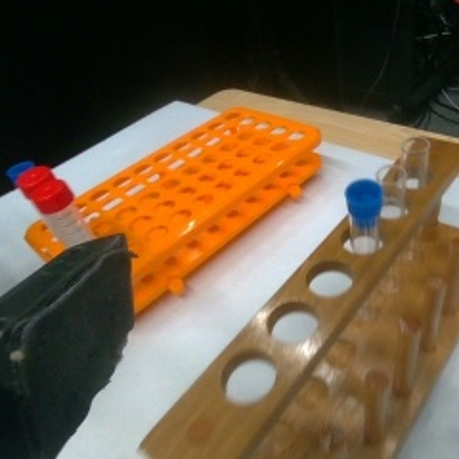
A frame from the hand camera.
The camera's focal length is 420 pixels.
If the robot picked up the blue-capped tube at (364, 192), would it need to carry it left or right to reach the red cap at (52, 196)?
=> Left.
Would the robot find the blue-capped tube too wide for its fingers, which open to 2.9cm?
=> No.
